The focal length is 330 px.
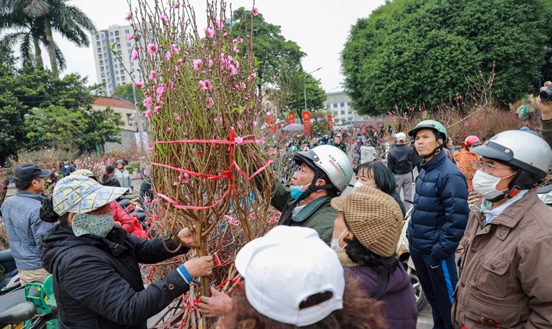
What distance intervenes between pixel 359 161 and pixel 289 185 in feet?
33.7

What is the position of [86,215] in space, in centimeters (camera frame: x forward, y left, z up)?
(184, 107, -28)

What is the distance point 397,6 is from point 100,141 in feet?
79.7

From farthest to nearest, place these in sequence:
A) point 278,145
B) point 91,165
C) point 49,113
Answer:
1. point 49,113
2. point 91,165
3. point 278,145

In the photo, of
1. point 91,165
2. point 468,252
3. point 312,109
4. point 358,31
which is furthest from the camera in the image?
point 312,109

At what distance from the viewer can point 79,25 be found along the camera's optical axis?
3009 cm

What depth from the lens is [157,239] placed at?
2.19 metres

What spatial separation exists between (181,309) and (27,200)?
2501 millimetres

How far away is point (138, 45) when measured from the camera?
1.79 m

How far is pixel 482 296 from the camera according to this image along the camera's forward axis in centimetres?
190

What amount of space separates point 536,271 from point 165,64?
2.17 metres

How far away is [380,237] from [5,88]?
29316 millimetres

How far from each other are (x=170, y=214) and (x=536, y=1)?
895 inches

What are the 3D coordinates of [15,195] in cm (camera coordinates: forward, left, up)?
(377, 299, -36)

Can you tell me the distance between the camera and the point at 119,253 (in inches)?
73.7

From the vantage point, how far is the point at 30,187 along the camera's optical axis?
12.1 ft

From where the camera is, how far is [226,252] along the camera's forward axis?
9.06 feet

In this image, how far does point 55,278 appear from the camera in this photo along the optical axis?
1.76m

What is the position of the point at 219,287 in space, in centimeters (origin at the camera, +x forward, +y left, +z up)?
(208, 36, -78)

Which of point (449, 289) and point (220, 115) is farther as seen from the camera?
point (449, 289)

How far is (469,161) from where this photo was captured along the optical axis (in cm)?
612

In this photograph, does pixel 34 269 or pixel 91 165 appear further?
pixel 91 165
